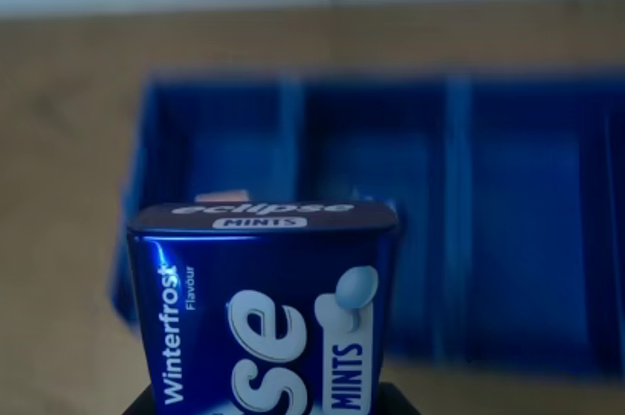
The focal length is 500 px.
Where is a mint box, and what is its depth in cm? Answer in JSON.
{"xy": [263, 336], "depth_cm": 6.8}
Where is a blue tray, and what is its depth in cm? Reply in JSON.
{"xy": [531, 228], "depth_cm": 34.0}
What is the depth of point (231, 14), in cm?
42.7
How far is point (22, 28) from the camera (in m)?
0.462
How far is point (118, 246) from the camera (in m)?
0.389
